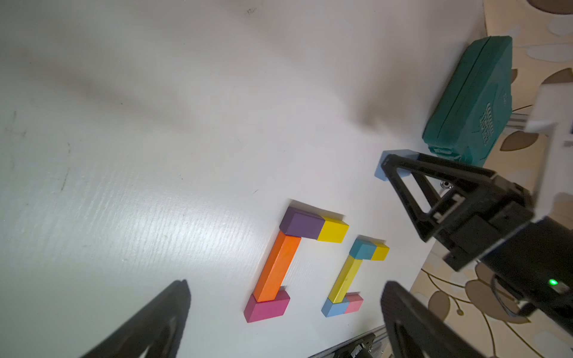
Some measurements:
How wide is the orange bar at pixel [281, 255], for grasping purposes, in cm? 3.1
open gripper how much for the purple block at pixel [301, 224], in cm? 3.2
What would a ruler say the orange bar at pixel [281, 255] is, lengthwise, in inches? 3.5
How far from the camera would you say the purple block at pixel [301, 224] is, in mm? 247
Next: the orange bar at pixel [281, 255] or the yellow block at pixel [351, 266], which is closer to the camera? orange bar
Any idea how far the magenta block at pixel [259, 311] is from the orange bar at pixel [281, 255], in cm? 7.6
